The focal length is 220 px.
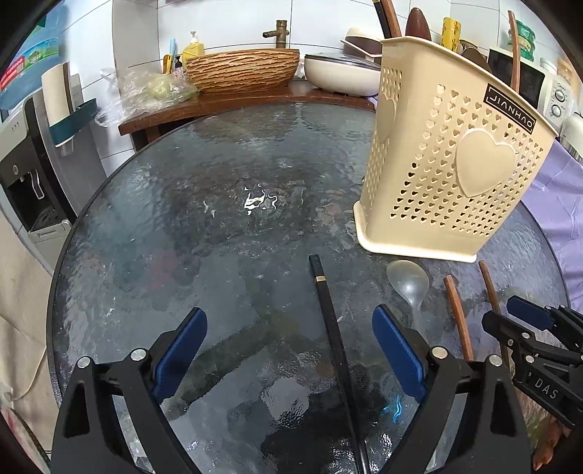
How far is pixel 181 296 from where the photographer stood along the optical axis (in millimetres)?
143

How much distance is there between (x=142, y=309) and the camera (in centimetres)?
13.3

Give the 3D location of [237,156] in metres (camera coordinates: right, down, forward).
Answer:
(-0.071, -0.117, 0.273)

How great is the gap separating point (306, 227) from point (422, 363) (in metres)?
0.144

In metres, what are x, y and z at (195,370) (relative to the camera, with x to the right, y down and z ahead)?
(-0.058, 0.076, 0.111)

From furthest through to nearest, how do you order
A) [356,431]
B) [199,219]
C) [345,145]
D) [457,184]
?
[345,145]
[199,219]
[457,184]
[356,431]

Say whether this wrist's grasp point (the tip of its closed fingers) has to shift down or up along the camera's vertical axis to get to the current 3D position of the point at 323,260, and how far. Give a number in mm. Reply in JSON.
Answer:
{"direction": "up", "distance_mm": 23}

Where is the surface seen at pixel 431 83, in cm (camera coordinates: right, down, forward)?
(6.8, -7.8, 7.0)

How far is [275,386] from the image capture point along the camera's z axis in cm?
10.9

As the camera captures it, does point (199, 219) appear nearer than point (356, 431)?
No

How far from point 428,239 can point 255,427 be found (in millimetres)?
179

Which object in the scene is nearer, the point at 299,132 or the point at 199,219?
the point at 199,219

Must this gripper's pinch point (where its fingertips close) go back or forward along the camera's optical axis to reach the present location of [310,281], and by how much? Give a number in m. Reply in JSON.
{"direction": "forward", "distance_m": 0.026}

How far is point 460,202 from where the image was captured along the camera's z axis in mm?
121

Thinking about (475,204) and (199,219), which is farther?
(199,219)

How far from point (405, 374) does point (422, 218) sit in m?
0.114

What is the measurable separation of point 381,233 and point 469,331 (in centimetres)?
11.3

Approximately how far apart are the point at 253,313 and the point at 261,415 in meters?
0.066

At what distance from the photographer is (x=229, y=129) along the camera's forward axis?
343mm

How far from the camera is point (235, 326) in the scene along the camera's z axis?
133 mm

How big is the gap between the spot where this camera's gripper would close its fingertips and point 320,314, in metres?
0.024

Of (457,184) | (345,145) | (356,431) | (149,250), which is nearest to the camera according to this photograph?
(356,431)

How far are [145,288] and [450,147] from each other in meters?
0.227

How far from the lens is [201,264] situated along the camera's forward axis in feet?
0.531

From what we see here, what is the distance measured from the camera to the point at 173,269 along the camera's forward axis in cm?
15.7

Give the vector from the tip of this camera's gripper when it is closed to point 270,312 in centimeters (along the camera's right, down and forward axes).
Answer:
(-1.3, 0.9, 1.0)

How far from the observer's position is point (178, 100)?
1.664ft
